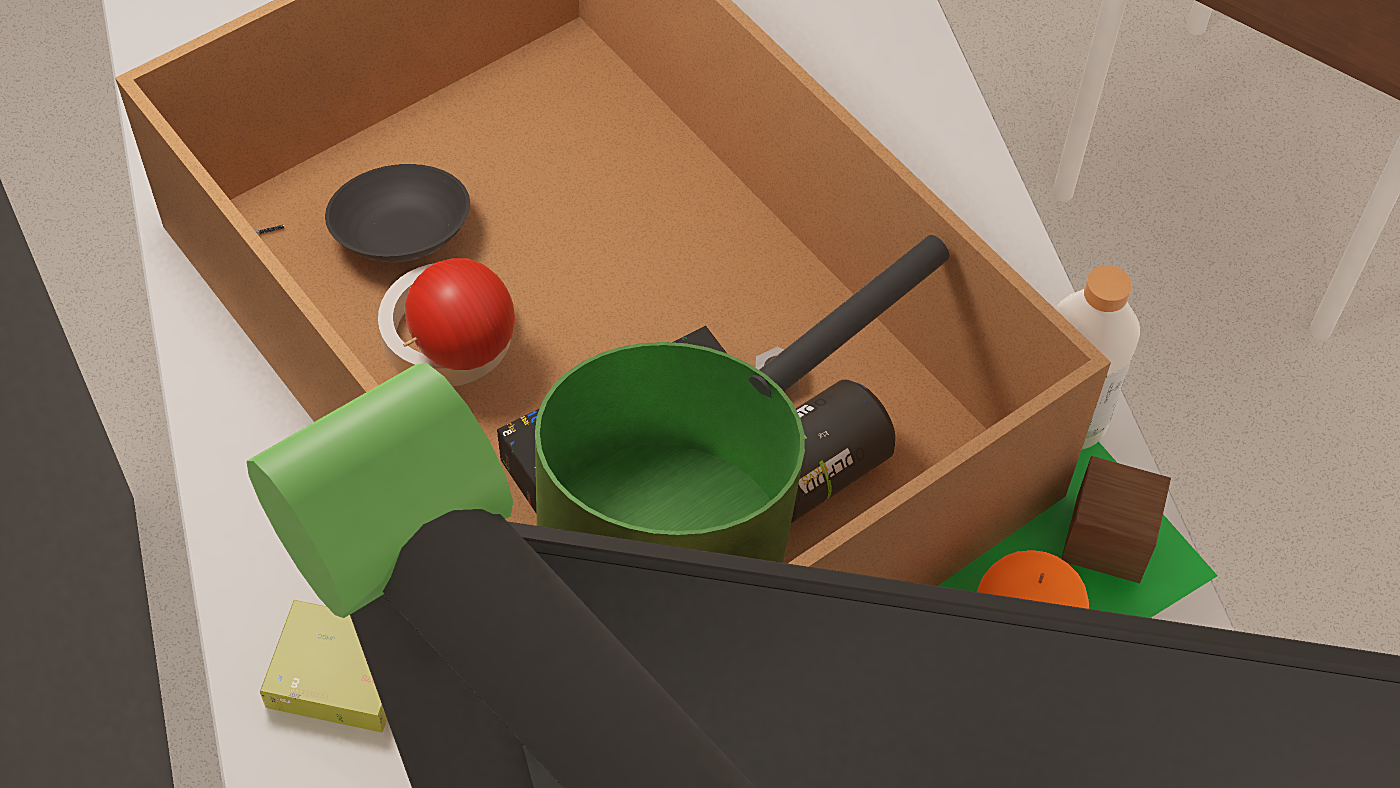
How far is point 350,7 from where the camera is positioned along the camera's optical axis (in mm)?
1506

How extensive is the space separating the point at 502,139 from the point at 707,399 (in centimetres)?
37.8

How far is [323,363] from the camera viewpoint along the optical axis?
133.5cm

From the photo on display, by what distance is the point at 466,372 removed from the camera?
1.469 metres

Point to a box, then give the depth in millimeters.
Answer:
[322, 671], 1324 millimeters

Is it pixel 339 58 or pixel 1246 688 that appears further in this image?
pixel 339 58

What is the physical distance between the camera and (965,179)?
1605 millimetres

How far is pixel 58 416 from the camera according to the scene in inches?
76.26

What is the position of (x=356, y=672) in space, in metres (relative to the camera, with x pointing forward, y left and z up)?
(1.324, 0.227, -0.184)

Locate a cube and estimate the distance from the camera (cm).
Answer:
(1116, 519), 136.6 cm

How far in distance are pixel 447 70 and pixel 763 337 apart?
35.7 centimetres

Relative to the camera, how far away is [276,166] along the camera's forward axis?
1.579 metres

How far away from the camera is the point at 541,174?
1.593 metres

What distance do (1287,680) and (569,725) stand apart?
31.8 cm

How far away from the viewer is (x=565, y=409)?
1.306 m

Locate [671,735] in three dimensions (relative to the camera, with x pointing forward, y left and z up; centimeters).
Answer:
(71.5, 1.0, -12.2)

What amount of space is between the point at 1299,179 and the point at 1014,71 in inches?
16.35

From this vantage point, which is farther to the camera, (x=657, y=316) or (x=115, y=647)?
(x=115, y=647)

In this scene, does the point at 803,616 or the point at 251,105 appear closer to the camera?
the point at 803,616
